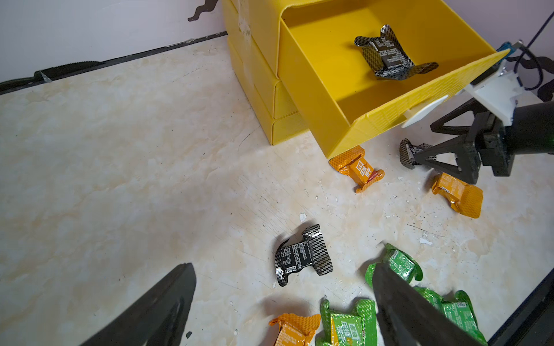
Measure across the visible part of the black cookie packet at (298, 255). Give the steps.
Real size ≈ 7.9 cm
Edges: (275, 263), (325, 247)
Size in pixels = √((325 − 275)² + (263 − 247)²) = 52 px
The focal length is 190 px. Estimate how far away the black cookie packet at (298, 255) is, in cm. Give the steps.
Depth = focal length × real size / size in pixels = 190 × 7.9 / 52 = 28.9 cm
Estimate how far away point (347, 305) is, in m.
0.276
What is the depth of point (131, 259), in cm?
27.4
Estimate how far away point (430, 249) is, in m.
0.315
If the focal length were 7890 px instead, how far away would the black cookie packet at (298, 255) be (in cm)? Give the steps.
Depth = focal length × real size / size in pixels = 7890 × 7.9 / 52 = 1198.7 cm
